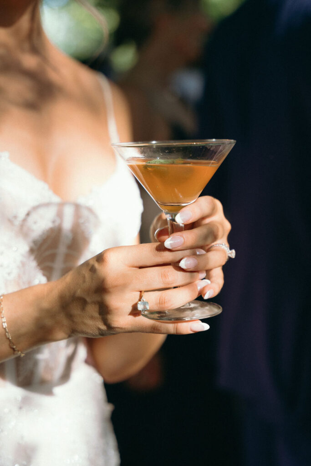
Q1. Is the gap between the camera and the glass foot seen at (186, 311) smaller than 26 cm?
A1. No

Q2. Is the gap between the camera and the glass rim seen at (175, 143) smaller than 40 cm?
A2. No

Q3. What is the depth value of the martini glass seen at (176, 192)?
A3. About 58.3 cm

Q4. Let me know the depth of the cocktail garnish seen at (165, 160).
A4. About 55.6 cm

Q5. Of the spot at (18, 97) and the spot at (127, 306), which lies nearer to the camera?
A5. The spot at (127, 306)

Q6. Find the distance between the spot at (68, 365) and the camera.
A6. About 78.5 cm

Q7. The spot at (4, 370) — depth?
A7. About 71.6 cm

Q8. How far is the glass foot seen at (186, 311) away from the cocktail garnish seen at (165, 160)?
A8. About 15.2 cm

